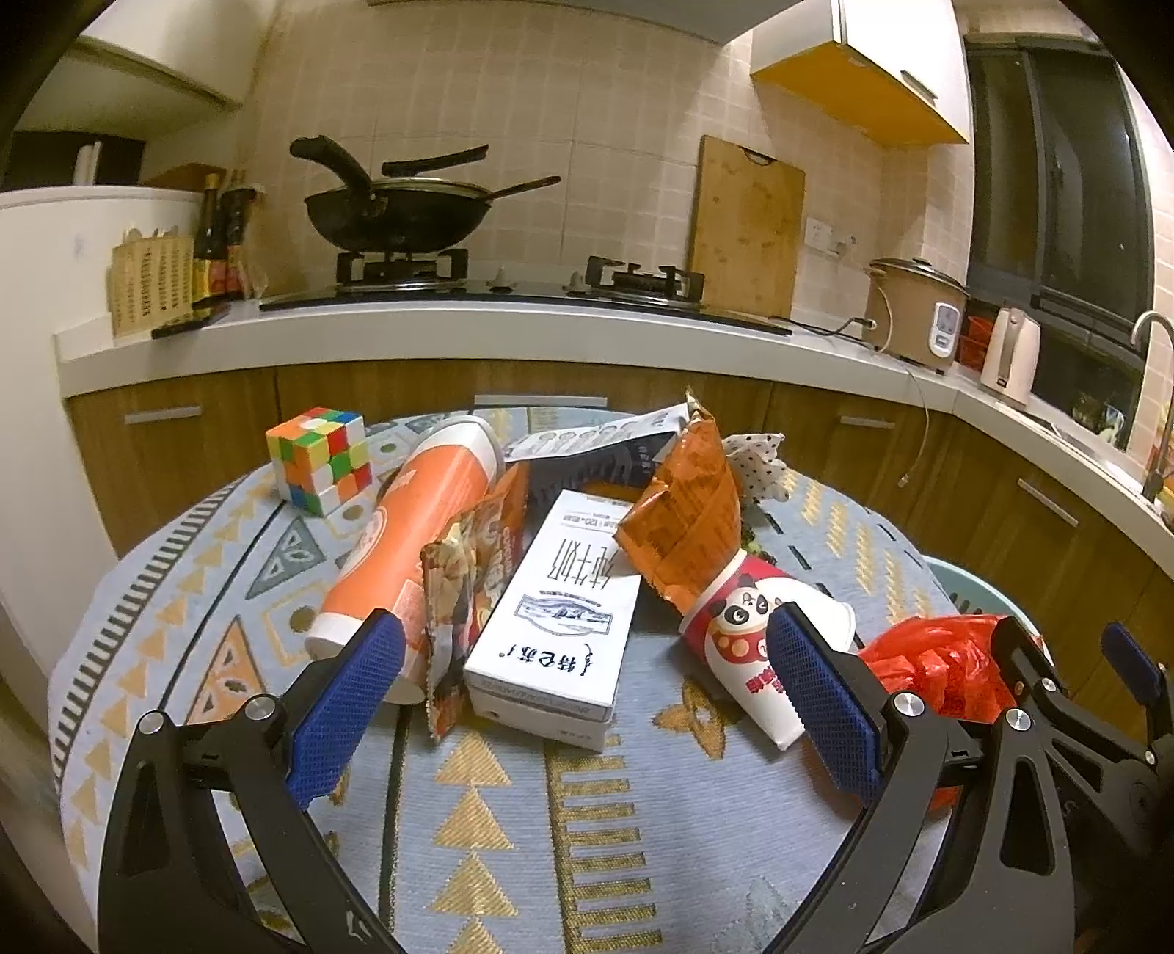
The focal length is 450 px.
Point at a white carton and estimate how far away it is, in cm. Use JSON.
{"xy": [548, 650], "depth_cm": 15.7}
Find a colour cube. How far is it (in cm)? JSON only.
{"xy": [320, 448], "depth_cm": 25.7}
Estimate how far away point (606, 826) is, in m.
0.128
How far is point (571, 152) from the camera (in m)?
0.809
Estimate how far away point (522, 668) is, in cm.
14.8
